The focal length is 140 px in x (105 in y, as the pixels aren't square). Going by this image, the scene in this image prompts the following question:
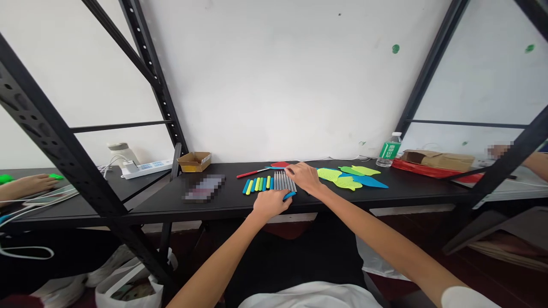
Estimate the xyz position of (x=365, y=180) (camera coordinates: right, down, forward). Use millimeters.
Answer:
(353, 135, 541)

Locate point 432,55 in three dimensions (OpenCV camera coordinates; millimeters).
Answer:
(627, -532, 552)

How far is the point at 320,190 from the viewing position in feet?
1.24

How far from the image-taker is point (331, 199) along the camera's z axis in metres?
0.35

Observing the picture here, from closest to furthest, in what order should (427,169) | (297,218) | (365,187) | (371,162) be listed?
1. (365,187)
2. (427,169)
3. (371,162)
4. (297,218)

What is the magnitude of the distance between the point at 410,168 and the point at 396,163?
0.06m

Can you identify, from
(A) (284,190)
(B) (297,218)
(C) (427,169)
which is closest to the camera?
(A) (284,190)

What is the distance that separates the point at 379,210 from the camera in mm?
1297

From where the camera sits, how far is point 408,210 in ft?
4.15

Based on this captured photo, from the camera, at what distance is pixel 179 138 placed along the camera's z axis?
2.168 feet

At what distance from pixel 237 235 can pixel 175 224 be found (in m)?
1.07

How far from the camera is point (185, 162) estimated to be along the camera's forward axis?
57.9 centimetres

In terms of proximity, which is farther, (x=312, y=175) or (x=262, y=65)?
(x=262, y=65)

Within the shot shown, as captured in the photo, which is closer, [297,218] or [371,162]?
[371,162]

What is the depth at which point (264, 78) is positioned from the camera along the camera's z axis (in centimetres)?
62.5

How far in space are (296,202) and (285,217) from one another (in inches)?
31.42

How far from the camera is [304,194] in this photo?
0.47 m

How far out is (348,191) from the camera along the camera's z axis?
1.622 feet

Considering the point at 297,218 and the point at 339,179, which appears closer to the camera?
the point at 339,179

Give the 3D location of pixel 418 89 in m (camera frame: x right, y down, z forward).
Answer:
(0.652, -0.397, 0.626)

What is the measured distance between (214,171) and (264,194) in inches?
14.45

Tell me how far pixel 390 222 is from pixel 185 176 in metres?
1.68

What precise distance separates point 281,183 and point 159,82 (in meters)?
0.70
